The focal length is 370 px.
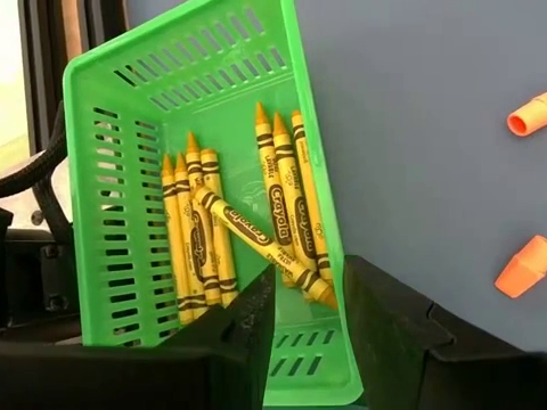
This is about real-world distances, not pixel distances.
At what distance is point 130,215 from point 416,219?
13.6 centimetres

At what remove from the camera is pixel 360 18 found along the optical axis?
7.19 inches

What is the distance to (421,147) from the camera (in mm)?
166

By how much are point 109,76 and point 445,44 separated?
0.15m

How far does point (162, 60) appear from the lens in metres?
0.17

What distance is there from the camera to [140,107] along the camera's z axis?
19.7cm

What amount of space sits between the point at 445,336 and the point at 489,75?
13.8cm

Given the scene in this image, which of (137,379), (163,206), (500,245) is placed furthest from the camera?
(163,206)

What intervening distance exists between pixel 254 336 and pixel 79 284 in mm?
125

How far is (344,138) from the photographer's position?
0.18 metres

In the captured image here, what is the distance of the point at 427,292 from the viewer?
15.8 centimetres

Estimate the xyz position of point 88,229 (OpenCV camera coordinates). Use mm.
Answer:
(-83, 11, 162)

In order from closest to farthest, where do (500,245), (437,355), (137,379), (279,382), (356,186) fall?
(137,379), (437,355), (279,382), (500,245), (356,186)

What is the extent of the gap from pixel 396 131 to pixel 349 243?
0.183 ft

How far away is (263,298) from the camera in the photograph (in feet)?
0.25

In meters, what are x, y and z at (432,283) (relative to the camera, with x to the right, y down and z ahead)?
(0.068, 0.033, 0.158)

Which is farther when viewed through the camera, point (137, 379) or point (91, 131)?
point (91, 131)

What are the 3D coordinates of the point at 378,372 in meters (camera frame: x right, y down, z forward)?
(0.022, 0.035, 0.077)

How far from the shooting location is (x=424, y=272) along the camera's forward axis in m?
0.16

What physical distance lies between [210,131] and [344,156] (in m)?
0.07

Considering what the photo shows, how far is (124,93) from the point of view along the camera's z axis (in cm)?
18.6

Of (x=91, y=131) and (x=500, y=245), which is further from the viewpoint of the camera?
(x=91, y=131)

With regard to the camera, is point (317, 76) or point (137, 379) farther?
point (317, 76)
